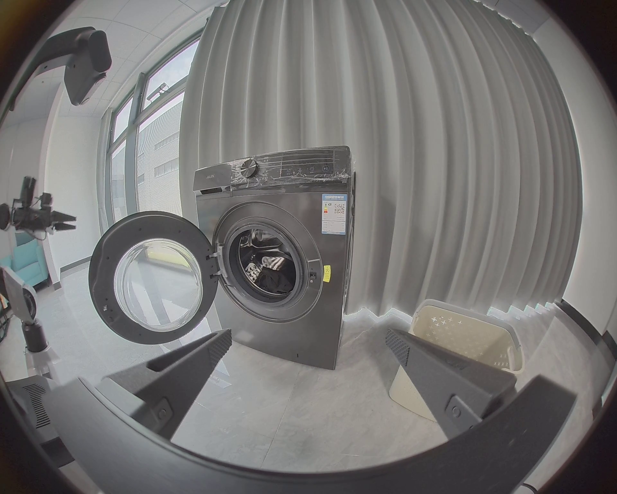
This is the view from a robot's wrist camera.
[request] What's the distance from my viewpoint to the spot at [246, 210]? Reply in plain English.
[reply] The spot at [246, 210] appears at a camera distance of 527 mm.
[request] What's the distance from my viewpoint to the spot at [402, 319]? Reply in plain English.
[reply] The spot at [402, 319] appears at a camera distance of 913 mm.
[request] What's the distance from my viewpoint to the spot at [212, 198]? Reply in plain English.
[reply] The spot at [212, 198] appears at a camera distance of 549 mm.
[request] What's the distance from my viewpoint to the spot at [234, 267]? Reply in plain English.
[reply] The spot at [234, 267] appears at a camera distance of 638 mm.
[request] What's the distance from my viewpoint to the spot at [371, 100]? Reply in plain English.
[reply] The spot at [371, 100] appears at a camera distance of 660 mm.
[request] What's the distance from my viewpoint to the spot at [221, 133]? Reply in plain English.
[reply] The spot at [221, 133] appears at a camera distance of 849 mm.
